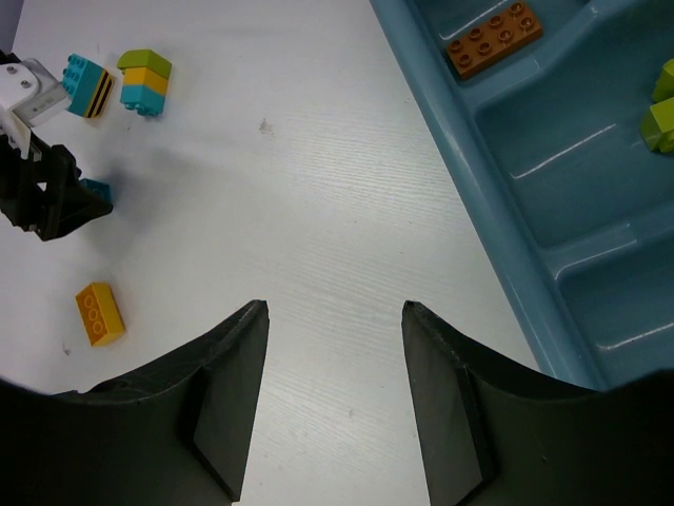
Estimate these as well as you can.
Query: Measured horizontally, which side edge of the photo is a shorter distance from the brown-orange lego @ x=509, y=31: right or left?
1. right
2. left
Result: 1.
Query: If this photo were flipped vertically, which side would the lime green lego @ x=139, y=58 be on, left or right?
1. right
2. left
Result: 2.
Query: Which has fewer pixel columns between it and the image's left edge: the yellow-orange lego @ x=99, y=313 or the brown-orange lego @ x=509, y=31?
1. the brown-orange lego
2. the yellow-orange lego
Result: 2.
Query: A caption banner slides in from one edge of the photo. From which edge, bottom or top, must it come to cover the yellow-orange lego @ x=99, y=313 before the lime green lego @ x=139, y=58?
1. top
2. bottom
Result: 2.
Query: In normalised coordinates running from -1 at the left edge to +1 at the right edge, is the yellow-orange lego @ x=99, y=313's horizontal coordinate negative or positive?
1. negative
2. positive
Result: 1.
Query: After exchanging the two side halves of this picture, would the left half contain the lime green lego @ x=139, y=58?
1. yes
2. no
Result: 2.
